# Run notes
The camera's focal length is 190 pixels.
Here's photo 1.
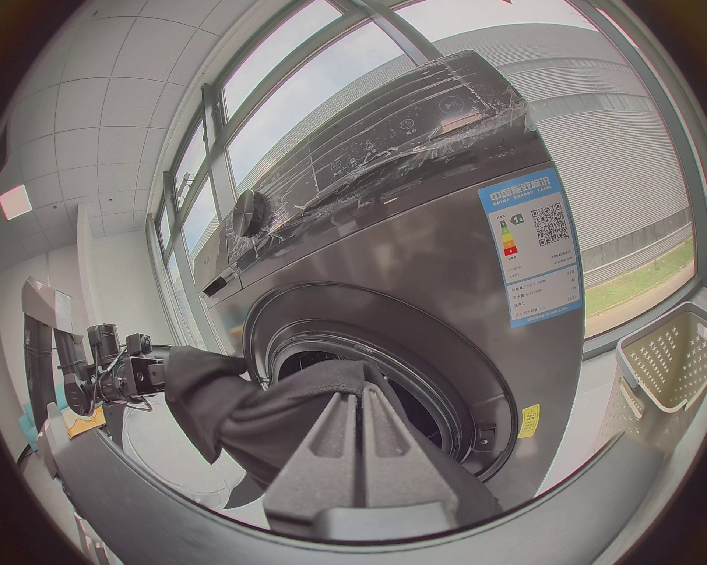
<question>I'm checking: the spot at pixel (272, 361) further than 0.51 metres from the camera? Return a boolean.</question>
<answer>False</answer>
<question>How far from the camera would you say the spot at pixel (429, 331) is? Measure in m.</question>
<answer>0.157</answer>
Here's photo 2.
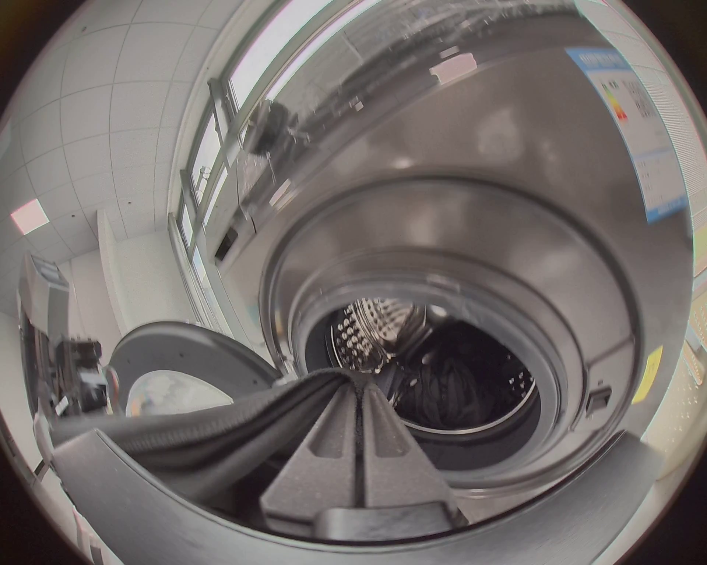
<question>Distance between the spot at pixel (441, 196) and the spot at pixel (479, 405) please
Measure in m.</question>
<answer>0.334</answer>
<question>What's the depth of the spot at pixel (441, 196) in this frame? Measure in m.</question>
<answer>0.098</answer>
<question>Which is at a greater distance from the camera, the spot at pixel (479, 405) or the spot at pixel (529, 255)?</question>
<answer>spot at pixel (479, 405)</answer>
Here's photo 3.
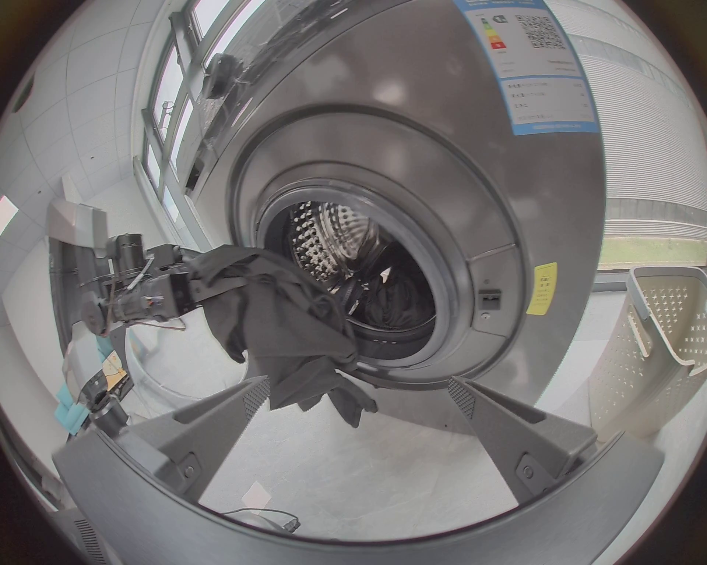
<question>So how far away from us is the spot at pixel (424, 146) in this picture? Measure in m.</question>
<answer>0.110</answer>
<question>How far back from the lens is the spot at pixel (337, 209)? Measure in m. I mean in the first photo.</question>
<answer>0.158</answer>
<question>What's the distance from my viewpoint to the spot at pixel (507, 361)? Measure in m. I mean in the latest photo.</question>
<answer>0.178</answer>
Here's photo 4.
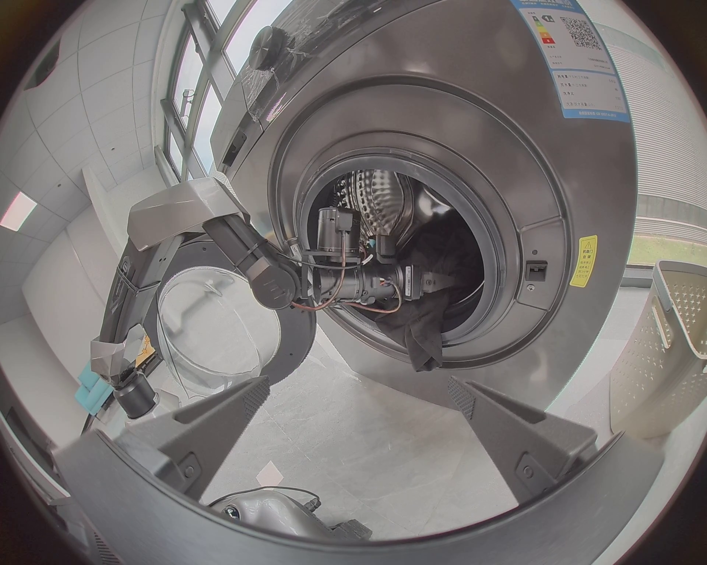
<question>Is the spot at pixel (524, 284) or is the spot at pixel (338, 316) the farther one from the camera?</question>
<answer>spot at pixel (338, 316)</answer>
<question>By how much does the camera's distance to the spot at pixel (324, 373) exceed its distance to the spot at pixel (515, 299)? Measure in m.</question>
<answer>0.556</answer>
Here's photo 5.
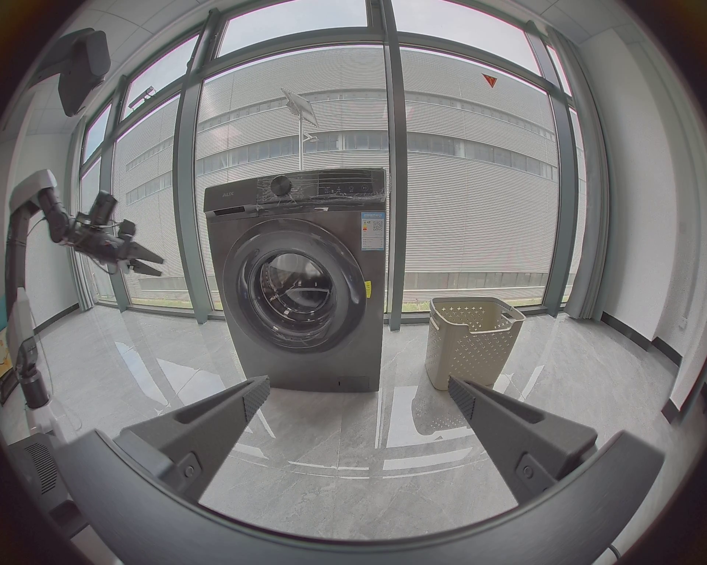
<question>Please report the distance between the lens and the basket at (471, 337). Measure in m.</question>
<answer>0.610</answer>
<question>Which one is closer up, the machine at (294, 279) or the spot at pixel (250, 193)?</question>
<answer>spot at pixel (250, 193)</answer>
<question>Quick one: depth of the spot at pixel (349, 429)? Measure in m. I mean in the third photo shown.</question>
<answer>0.501</answer>
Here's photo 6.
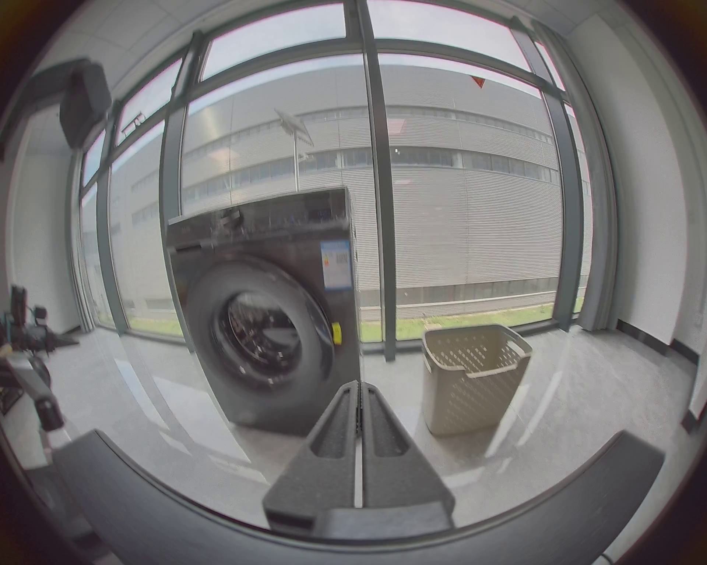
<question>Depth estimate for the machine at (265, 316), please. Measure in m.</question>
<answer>0.562</answer>
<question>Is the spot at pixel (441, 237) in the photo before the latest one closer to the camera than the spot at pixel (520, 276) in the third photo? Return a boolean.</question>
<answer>False</answer>
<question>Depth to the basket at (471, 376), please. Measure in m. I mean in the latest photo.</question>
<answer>0.474</answer>
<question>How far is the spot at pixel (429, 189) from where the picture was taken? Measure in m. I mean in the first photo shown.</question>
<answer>0.126</answer>
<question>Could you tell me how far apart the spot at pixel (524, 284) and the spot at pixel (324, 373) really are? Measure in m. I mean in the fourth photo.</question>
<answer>0.743</answer>
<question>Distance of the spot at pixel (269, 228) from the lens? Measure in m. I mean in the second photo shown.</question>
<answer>0.186</answer>
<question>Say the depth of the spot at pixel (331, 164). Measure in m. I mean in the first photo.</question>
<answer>0.152</answer>
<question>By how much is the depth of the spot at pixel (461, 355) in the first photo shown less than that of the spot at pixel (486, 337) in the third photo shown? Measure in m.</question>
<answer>0.032</answer>
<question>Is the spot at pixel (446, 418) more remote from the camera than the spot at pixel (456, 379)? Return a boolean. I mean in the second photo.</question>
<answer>False</answer>
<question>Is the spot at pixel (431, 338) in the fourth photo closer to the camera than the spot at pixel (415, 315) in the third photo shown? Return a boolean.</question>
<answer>True</answer>
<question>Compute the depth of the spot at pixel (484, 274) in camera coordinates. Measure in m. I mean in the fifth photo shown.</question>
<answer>1.203</answer>
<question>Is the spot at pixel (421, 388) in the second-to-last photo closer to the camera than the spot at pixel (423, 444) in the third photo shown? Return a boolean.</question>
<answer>False</answer>
